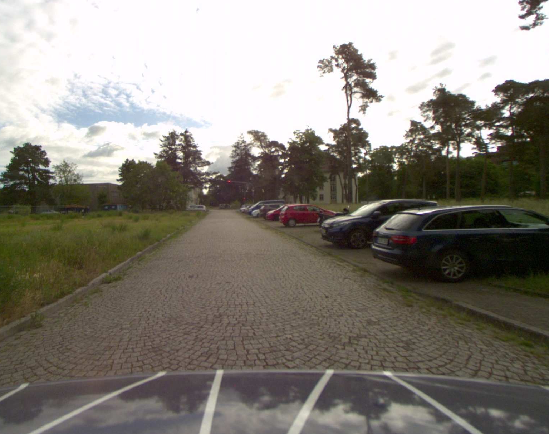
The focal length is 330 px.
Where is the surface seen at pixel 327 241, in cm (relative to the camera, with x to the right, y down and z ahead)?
(179, 88, 1234)

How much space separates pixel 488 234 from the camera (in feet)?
23.3

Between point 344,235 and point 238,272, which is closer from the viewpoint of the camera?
point 238,272

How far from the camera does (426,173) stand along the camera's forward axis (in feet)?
272

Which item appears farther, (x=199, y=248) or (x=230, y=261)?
(x=199, y=248)

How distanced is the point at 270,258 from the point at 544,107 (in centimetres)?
5916

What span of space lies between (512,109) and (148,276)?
2683 inches

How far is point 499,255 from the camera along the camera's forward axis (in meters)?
6.84

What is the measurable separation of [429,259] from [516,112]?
6291 centimetres

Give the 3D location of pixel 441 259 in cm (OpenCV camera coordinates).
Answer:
(300, 78, 671)

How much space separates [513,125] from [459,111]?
23.7ft

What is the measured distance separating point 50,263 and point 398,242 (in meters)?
8.16

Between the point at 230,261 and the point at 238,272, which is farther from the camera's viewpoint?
the point at 230,261

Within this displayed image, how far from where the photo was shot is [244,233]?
1806cm

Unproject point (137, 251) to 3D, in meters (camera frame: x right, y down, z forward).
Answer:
(-4.80, 1.20, 10.70)

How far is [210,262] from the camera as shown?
9287 millimetres

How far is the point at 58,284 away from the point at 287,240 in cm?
1037

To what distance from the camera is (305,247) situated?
13.1 m

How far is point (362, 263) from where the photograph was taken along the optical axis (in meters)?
9.91

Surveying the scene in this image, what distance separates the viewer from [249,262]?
30.9 ft

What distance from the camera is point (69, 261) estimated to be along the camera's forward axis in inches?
284

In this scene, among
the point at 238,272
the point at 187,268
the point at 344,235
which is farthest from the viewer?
the point at 344,235

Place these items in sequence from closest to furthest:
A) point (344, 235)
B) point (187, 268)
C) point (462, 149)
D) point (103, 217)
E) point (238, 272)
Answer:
point (238, 272) < point (187, 268) < point (344, 235) < point (103, 217) < point (462, 149)
